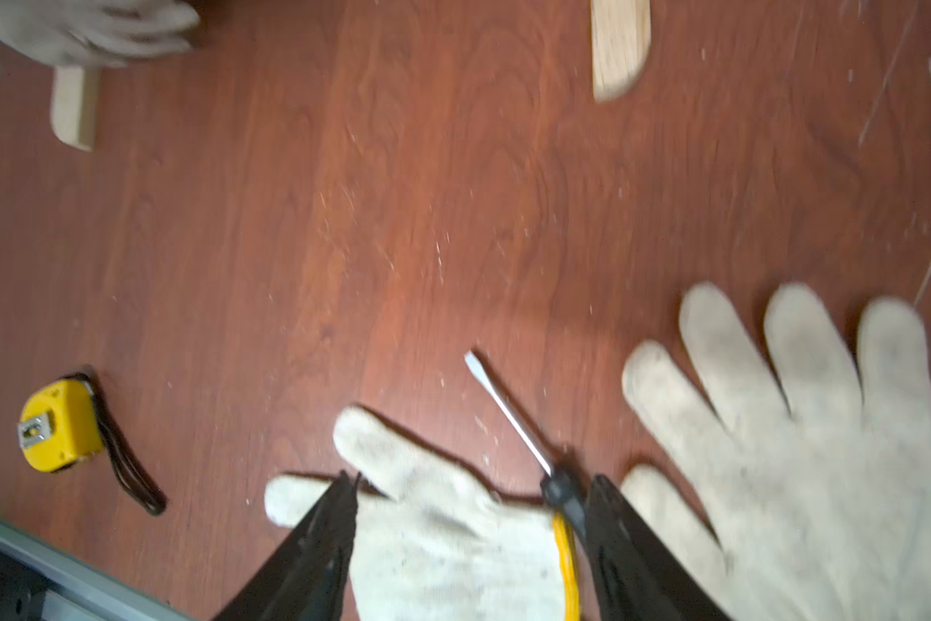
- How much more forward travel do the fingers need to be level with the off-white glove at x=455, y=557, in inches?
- 2.6 in
